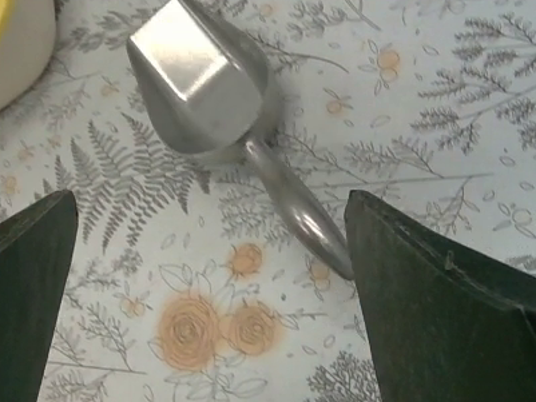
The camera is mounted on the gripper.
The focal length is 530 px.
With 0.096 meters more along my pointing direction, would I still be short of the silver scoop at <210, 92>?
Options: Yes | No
Yes
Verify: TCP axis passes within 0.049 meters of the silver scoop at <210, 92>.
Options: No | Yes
No
